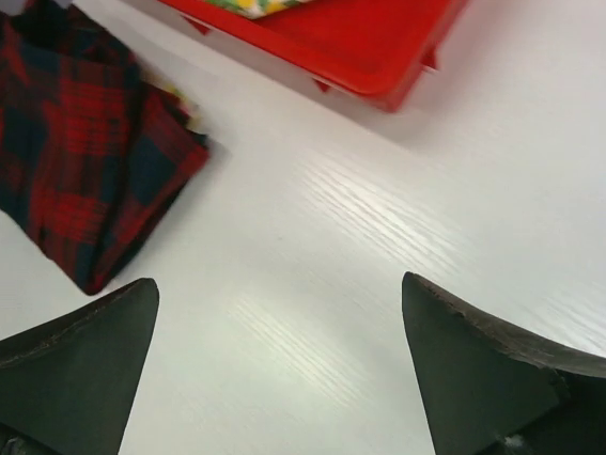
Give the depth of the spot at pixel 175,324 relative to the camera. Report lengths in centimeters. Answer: 36.5 cm
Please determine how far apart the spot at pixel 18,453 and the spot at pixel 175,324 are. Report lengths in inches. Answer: 11.9 in
